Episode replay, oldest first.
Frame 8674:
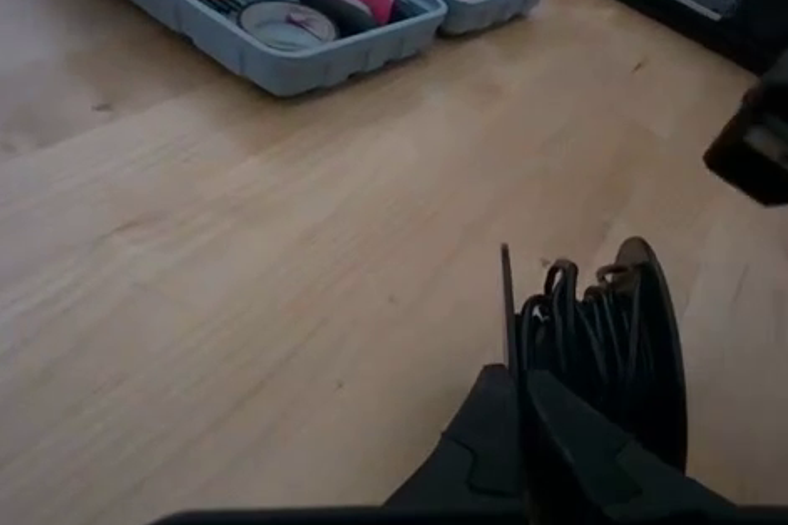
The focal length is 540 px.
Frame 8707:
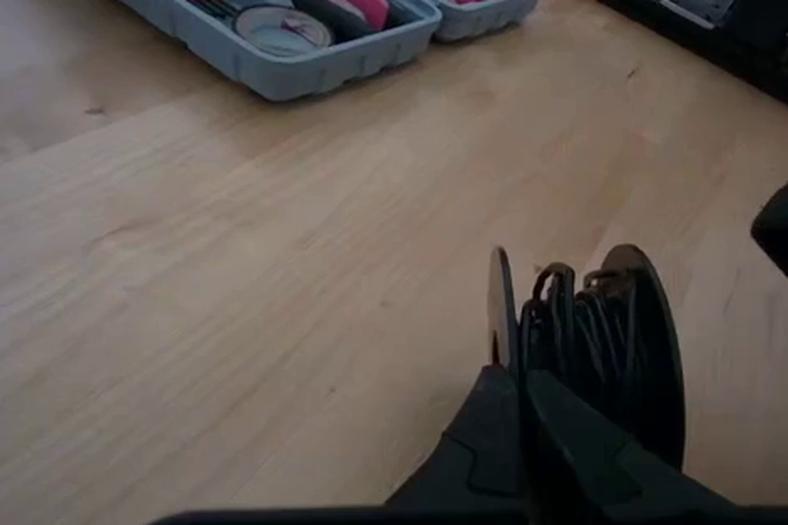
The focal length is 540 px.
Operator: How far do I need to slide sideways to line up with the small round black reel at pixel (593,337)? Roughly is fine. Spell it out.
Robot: Right by two centimetres.
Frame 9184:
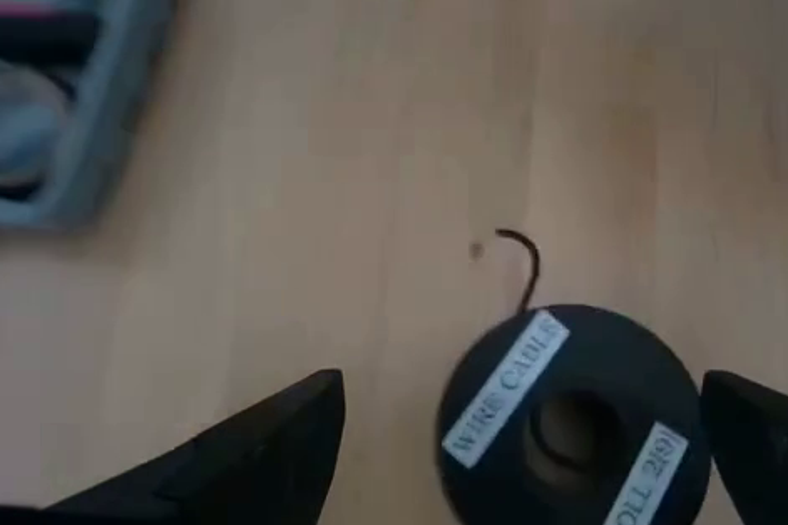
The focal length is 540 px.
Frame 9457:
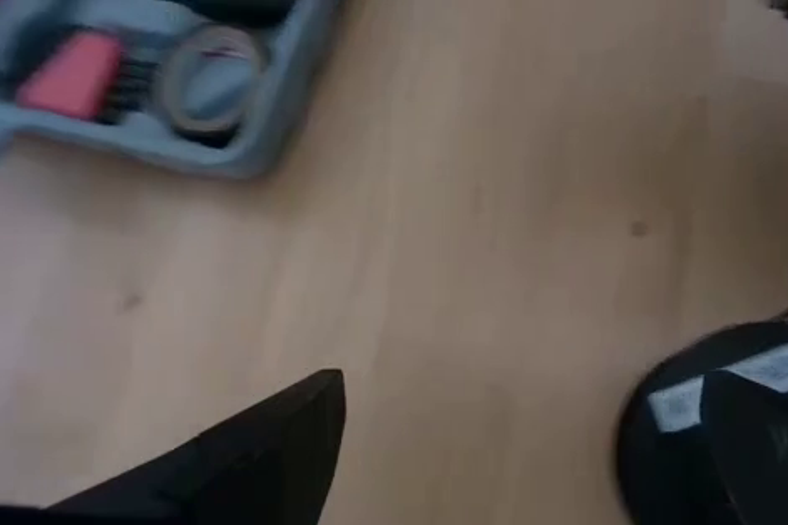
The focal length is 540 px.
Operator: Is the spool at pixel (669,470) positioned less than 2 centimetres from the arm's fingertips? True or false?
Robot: False.
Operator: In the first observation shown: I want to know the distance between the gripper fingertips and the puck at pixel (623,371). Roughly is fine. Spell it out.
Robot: Three centimetres.
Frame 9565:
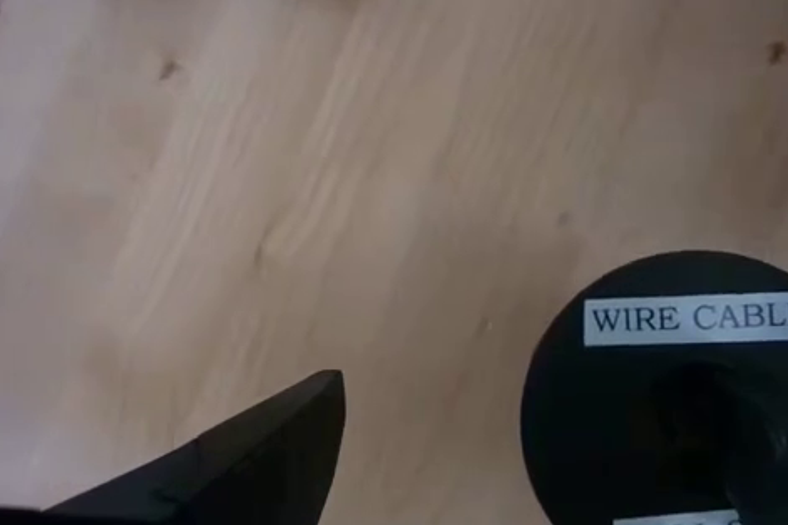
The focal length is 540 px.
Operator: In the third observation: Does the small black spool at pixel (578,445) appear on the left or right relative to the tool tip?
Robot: Right.
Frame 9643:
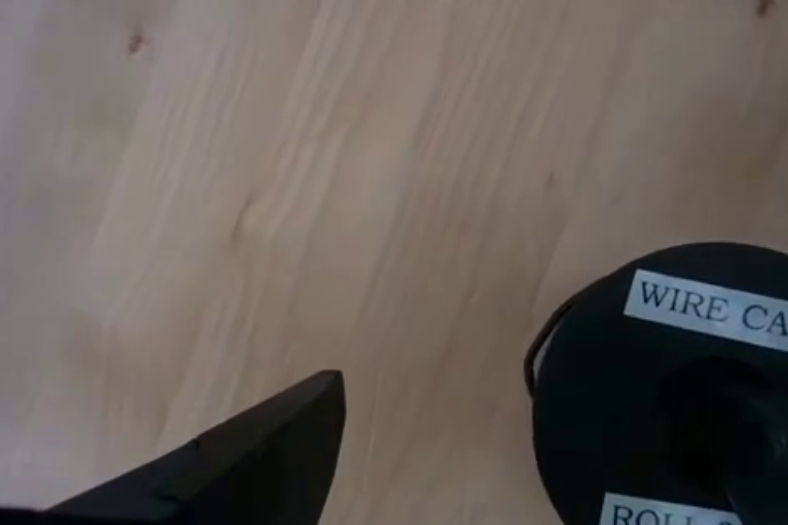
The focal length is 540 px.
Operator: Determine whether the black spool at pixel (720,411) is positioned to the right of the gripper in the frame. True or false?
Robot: True.
